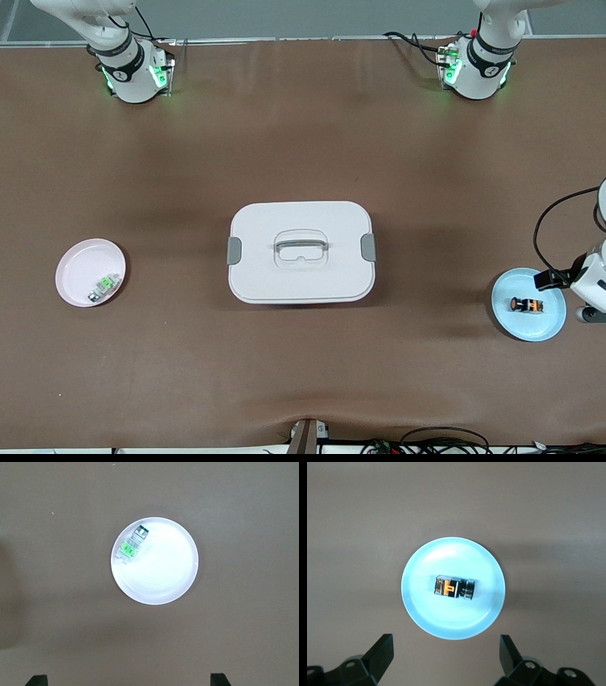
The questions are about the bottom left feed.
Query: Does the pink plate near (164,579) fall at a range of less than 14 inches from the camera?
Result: no
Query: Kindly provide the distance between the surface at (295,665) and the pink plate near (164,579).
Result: 13.8 inches
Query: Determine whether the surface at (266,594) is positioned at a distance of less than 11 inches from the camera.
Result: no
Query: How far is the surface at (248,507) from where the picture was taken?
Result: 22.8 inches
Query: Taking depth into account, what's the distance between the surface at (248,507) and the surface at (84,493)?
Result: 13.7 inches
